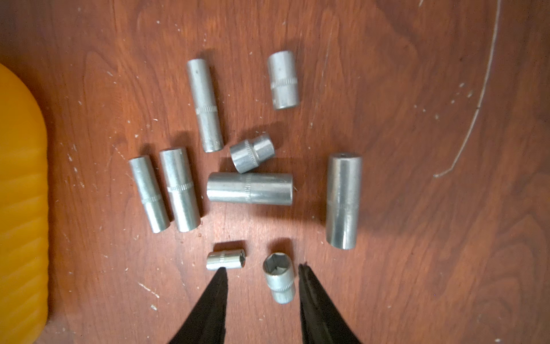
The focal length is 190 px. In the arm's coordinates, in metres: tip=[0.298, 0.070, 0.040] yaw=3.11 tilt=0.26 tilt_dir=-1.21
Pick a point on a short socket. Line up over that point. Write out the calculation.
Short socket: at (280, 281)
Where the gripper would land: (273, 242)
Gap right in the image ≈ 0.005 m
Gap up in the image ≈ -0.012 m
Image right, in the arm's axes = (cos(yaw), sin(yaw)) = (cos(3.11), sin(3.11)) = (-1.000, 0.032)
Image up, in the arm's axes = (-sin(yaw), cos(yaw)) = (-0.032, -1.000)
Move = gap right × image right + gap up × image up = 0.005 × (-1.000, 0.032) + (-0.012) × (-0.032, -1.000) = (-0.005, 0.012) m
Goal = tip + move = (0.298, 0.070) + (-0.005, 0.012) = (0.293, 0.082) m
Length of the move = √((-0.005)² + 0.012²) = 0.013 m
Lined up to begin with (within 0.02 m)? 0.013 < 0.02, so yes
